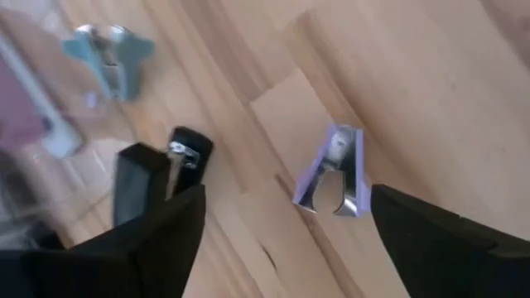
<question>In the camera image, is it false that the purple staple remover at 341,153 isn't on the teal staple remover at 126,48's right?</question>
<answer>yes</answer>
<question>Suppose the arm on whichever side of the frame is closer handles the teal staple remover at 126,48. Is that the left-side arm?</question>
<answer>yes</answer>
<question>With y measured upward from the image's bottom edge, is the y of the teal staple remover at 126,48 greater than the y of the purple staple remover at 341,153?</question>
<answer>yes</answer>
